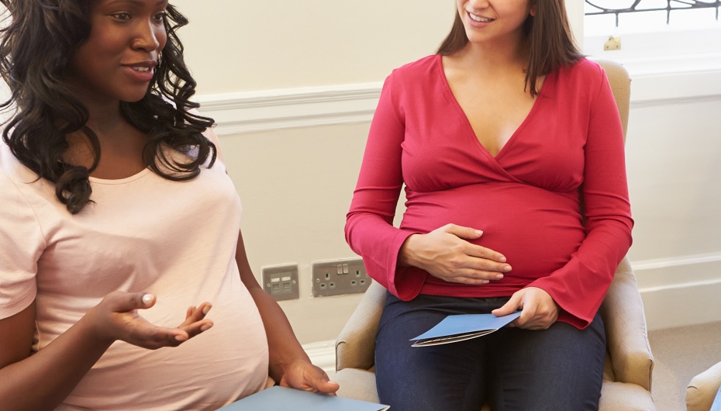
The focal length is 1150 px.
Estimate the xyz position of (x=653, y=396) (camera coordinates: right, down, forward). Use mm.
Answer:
(831, 541, 3226)

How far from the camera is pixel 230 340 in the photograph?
180 centimetres

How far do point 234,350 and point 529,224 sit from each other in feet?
2.29

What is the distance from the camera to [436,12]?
327 centimetres

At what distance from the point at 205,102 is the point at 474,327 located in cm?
132

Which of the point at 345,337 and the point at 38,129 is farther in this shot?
the point at 345,337

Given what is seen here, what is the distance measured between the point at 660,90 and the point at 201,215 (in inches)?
86.1

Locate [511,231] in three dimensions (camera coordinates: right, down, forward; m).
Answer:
(0.29, 0.05, 2.22)

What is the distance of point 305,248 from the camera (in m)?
3.28

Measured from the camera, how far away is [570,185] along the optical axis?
2.29 meters

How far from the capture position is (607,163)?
7.55 feet

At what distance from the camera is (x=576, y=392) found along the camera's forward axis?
201 cm

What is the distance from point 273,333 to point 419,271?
387 mm

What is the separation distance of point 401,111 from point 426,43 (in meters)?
0.98

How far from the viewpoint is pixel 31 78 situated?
1.72 m

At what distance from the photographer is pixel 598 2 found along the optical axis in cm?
382

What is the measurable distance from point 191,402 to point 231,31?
5.01 feet

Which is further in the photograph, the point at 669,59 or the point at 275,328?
the point at 669,59

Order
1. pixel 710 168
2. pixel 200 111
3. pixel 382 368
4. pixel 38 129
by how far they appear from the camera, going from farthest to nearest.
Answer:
pixel 710 168 → pixel 200 111 → pixel 382 368 → pixel 38 129

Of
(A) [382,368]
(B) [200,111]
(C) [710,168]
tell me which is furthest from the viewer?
(C) [710,168]

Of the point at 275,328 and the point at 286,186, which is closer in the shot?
the point at 275,328

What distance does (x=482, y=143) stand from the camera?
229 centimetres

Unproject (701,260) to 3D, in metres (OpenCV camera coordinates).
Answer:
(1.13, 0.18, 3.80)
